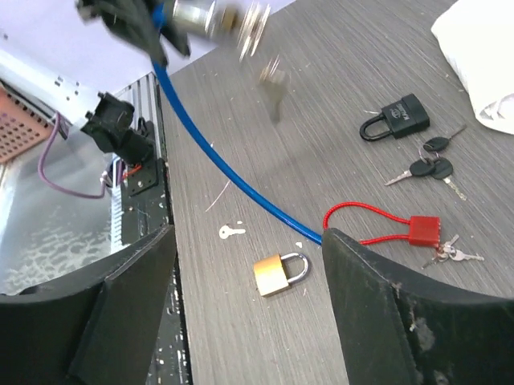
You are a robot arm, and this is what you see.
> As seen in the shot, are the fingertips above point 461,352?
Yes
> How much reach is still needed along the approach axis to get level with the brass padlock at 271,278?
Around 98 mm
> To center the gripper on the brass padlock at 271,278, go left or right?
Right
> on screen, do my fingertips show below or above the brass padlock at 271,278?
Above
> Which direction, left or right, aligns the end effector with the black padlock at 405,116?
Right
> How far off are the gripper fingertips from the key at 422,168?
Around 341 mm
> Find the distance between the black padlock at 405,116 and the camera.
Around 435 mm
